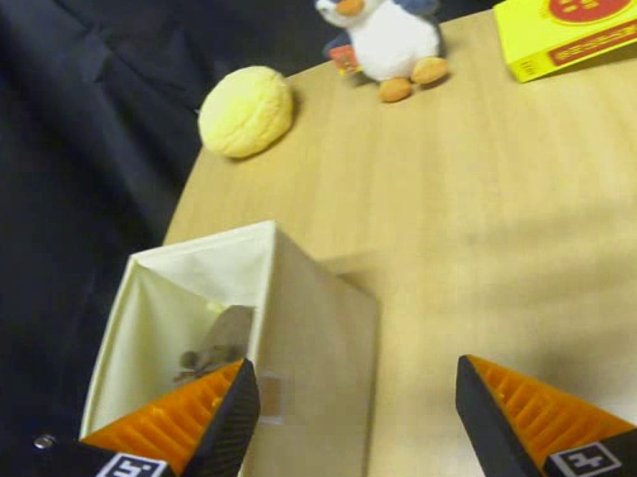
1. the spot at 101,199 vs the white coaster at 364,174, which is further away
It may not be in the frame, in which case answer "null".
null
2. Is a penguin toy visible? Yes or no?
yes
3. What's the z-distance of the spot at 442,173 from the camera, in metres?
The depth is 0.425 m.
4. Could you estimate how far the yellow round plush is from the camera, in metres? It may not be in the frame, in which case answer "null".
0.564 m, roughly.
